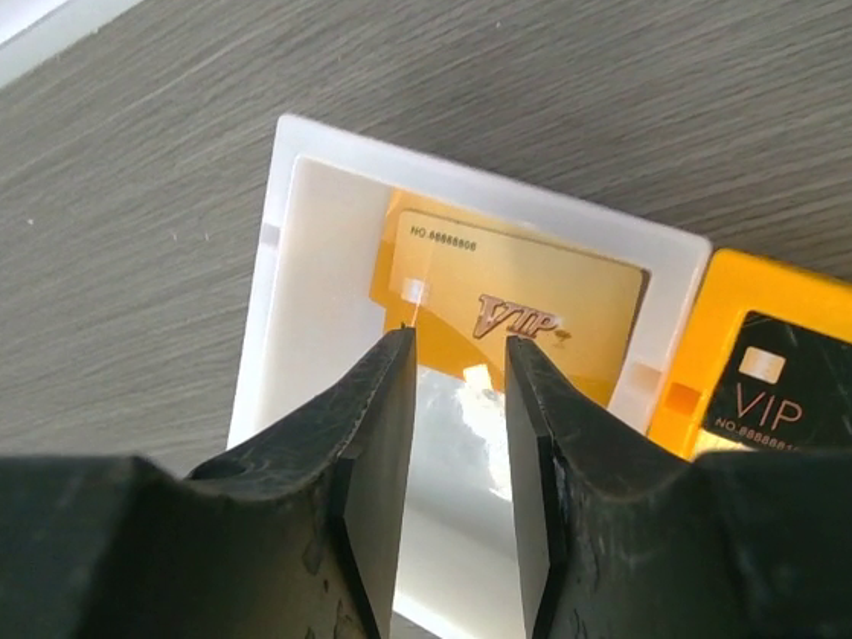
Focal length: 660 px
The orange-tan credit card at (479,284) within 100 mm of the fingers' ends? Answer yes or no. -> yes
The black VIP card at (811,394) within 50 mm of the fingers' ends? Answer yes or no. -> no
